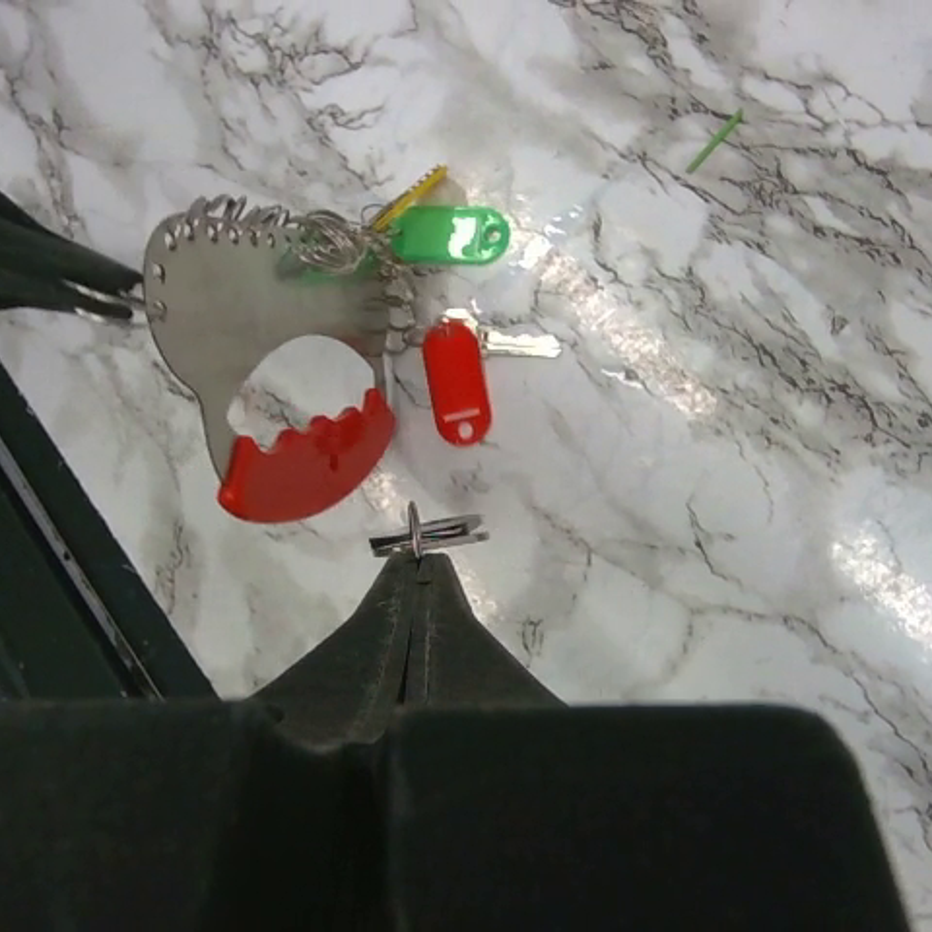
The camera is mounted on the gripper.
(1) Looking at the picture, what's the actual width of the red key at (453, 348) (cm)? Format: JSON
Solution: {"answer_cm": 2.1}
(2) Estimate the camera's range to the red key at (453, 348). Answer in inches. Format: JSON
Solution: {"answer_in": 11.0}
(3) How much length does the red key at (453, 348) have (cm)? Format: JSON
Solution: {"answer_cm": 4.7}
